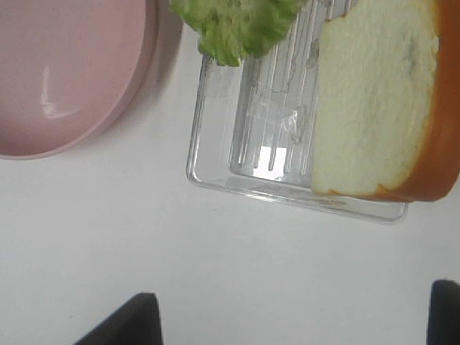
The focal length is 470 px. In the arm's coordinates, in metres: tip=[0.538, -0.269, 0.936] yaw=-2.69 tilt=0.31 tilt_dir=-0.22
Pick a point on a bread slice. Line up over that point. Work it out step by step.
Bread slice: pixel (402, 60)
Going straight down, the gripper lands at: (351, 195)
Error right in the image ≈ 0.026 m
Error up in the image ≈ 0.075 m
Image right, in the arm's axes = (cos(yaw), sin(yaw)) = (cos(-2.69), sin(-2.69)) = (-0.900, -0.436)
Image up, in the arm's axes = (-sin(yaw), cos(yaw)) = (0.436, -0.900)
Move = error right · image right + error up · image up = 0.026 · (-0.900, -0.436) + 0.075 · (0.436, -0.900) = (0.009, -0.079) m
Goal = tip + move = (0.538, -0.269) + (0.009, -0.079) = (0.547, -0.348) m
Length of the move = √(0.009² + (-0.079)²) = 0.080 m
Already lined up (within 0.02 m)? 0.080 ≥ 0.02, so no
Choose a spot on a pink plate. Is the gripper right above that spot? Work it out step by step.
Pink plate: pixel (68, 52)
Going straight down, the gripper lands at: (351, 195)
Error right in the image ≈ -0.211 m
Error up in the image ≈ 0.096 m
Image right, in the arm's axes = (cos(yaw), sin(yaw)) = (cos(-2.69), sin(-2.69)) = (-0.900, -0.436)
Image up, in the arm's axes = (-sin(yaw), cos(yaw)) = (0.436, -0.900)
Move = error right · image right + error up · image up = -0.211 · (-0.900, -0.436) + 0.096 · (0.436, -0.900) = (0.232, 0.006) m
Goal = tip + move = (0.538, -0.269) + (0.232, 0.006) = (0.770, -0.263) m
Length of the move = √(0.232² + 0.006²) = 0.232 m
Lined up (within 0.02 m)? 0.232 ≥ 0.02, so no
